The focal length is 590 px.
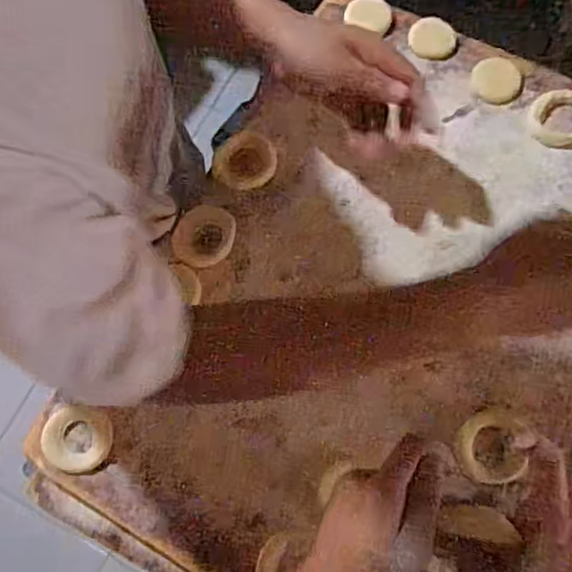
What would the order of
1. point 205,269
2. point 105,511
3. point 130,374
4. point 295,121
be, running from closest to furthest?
1. point 130,374
2. point 105,511
3. point 205,269
4. point 295,121

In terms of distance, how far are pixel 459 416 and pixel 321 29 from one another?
361 mm

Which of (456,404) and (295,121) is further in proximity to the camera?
(295,121)

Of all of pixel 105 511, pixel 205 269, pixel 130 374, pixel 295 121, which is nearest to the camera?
pixel 130 374

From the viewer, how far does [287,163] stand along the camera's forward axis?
2.114 feet

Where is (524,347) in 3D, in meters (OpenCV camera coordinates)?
(0.221, 0.058, 0.553)

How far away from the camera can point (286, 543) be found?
48.8 cm

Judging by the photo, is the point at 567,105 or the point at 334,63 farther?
the point at 567,105

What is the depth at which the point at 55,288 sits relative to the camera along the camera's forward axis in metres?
0.330

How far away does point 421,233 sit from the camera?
593 millimetres

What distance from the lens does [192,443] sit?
0.534 meters

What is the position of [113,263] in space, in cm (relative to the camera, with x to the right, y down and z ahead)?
(-10.4, -1.3, 35.5)

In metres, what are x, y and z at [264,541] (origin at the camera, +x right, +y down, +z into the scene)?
(-0.019, 0.220, 0.493)

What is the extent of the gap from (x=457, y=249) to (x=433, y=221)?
0.039 metres

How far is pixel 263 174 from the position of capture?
0.638 meters

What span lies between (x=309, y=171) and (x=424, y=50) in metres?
0.184

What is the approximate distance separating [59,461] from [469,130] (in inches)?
20.58

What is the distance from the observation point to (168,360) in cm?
39.2

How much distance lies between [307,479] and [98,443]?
7.61 inches

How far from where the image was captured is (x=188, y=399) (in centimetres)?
54.5

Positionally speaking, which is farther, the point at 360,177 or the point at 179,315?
the point at 360,177

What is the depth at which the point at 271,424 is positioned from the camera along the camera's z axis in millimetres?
540

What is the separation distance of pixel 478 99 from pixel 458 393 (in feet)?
1.030
